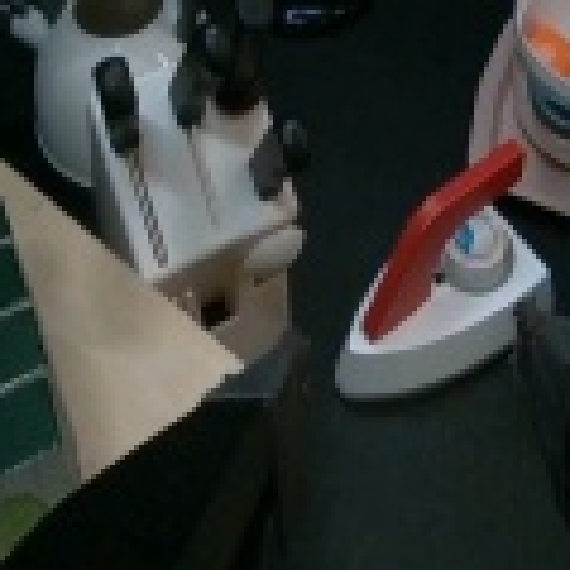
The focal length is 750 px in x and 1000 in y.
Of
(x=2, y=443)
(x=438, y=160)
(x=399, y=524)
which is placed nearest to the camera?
(x=2, y=443)

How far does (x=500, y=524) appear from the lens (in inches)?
13.18

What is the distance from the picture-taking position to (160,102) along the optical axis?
11.97 inches

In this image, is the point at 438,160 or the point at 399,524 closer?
the point at 399,524

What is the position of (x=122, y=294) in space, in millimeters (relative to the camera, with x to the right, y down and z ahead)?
(-59, 2, 289)

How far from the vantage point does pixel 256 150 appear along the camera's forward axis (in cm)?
29.6

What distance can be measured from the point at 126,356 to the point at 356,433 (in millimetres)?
129

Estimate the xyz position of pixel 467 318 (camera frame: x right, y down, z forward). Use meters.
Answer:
(0.089, 0.013, 0.361)

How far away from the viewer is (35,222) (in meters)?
0.308

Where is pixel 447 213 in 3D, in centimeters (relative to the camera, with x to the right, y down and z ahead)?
(7.6, -2.5, 34.3)

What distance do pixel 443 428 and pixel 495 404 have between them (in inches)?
1.13

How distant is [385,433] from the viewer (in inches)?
14.20

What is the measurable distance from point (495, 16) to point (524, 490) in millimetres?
272

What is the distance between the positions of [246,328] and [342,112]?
15.9 centimetres

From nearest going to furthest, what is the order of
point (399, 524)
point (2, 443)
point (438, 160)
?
point (2, 443)
point (399, 524)
point (438, 160)

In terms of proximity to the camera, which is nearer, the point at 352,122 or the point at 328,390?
the point at 328,390

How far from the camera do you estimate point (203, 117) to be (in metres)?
0.306

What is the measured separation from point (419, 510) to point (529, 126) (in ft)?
0.656

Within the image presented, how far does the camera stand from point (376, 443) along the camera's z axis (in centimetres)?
35.9

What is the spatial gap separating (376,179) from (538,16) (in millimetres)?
128

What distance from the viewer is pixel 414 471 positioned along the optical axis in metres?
0.350

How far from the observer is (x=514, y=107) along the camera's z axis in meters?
0.455
